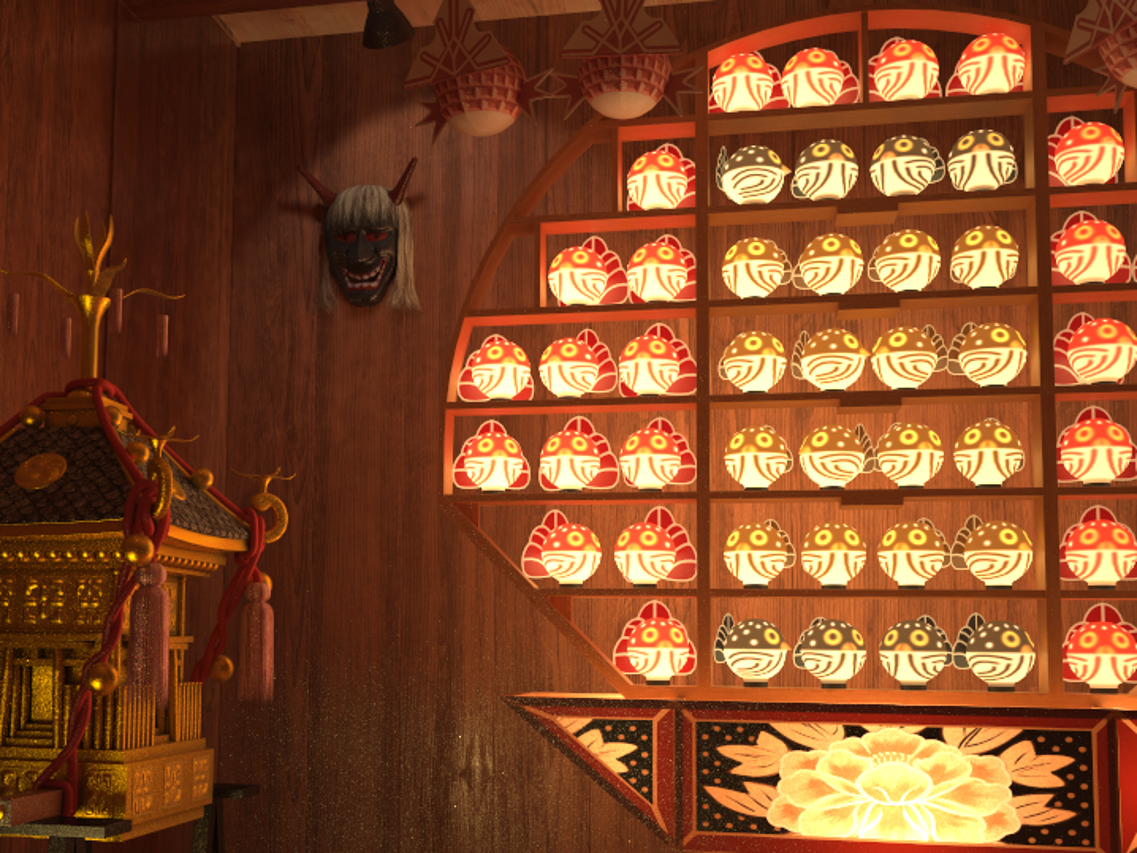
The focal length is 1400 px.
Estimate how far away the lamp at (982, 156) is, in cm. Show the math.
Edge pixels: (946, 163), (1016, 163)
Physical size ≈ 15.6 cm
Size in the image = 1016 − 946 = 70 px
Depth = focal length × physical size ÷ size in the image = 1400 × 15.6 ÷ 70 = 312.0 cm
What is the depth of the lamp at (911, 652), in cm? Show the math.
Edge pixels: (890, 674), (939, 627)
Physical size ≈ 15.1 cm
Size in the image = √((939 − 890)² + (674 − 627)²) = 68 px
Depth = focal length × physical size ÷ size in the image = 1400 × 15.1 ÷ 68 = 310.9 cm
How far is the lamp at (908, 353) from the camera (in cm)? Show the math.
Edge pixels: (870, 359), (947, 359)
Physical size ≈ 17.3 cm
Size in the image = 947 − 870 = 77 px
Depth = focal length × physical size ÷ size in the image = 1400 × 17.3 ÷ 77 = 314.5 cm
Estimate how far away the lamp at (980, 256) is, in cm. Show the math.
Edge pixels: (951, 256), (1019, 256)
Physical size ≈ 15.0 cm
Size in the image = 1019 − 951 = 68 px
Depth = focal length × physical size ÷ size in the image = 1400 × 15.0 ÷ 68 = 308.8 cm
